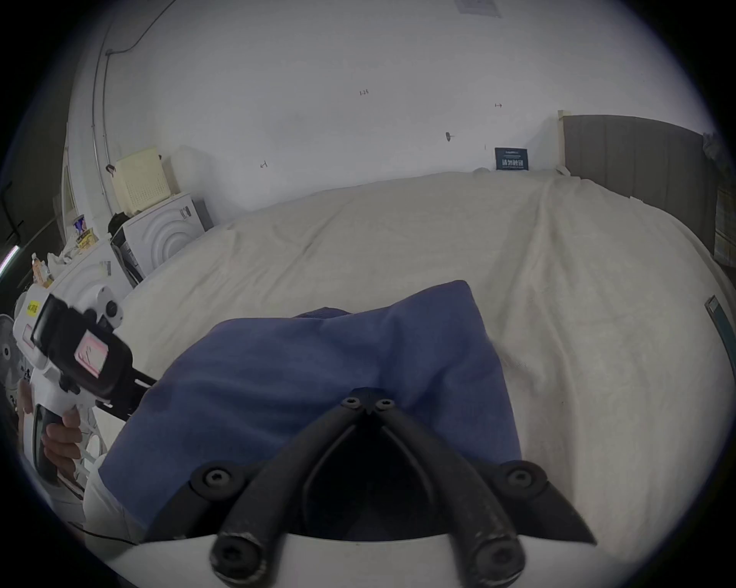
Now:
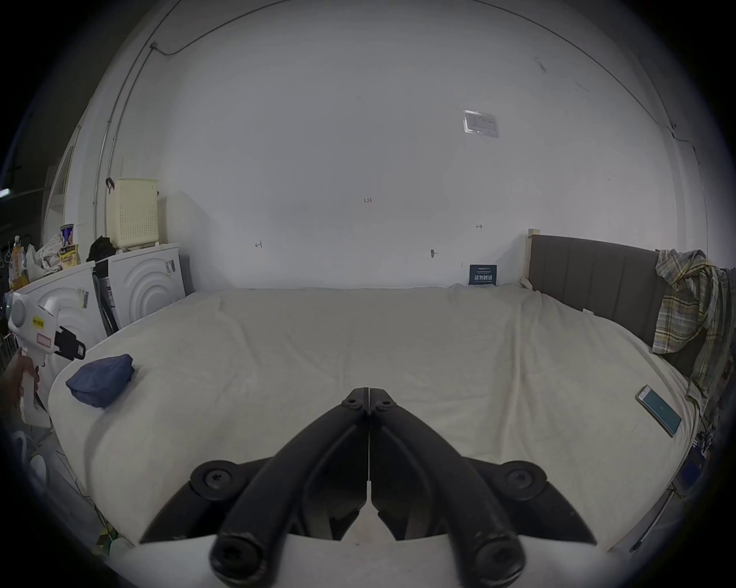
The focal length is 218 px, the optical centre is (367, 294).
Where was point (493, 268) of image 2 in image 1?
[523, 152]
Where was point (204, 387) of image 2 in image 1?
[186, 286]
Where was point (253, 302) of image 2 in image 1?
[258, 215]
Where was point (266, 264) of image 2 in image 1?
[274, 180]
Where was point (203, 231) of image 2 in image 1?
[210, 170]
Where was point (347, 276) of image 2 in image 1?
[357, 173]
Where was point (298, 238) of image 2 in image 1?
[299, 146]
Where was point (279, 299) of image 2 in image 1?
[283, 206]
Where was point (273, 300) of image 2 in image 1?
[277, 208]
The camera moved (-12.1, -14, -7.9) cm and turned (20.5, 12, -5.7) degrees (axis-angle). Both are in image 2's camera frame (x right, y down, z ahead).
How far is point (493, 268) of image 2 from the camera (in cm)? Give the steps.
Match in image 1: (523, 152)
Lens distortion: too large to triangulate
Depth: about 112.4 cm
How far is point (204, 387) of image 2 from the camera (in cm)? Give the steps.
Match in image 1: (186, 286)
Lens distortion: too large to triangulate
Depth: about 34.8 cm
